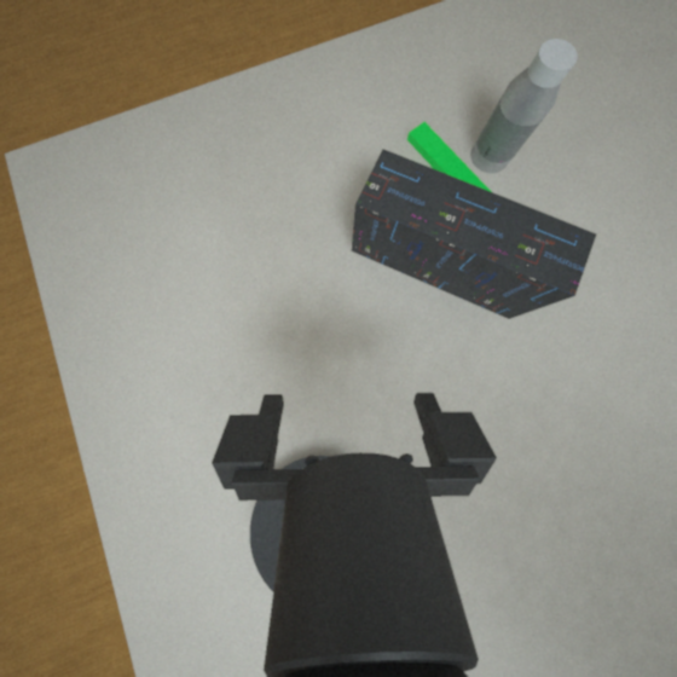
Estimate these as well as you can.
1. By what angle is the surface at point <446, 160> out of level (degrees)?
0
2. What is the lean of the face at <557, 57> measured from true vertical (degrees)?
90
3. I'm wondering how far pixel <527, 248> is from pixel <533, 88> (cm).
14.5
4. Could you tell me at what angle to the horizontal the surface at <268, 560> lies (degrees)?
22
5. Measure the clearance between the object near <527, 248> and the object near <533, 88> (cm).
9.6
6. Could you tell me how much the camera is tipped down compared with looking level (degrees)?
82
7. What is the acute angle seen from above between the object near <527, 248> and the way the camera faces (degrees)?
62
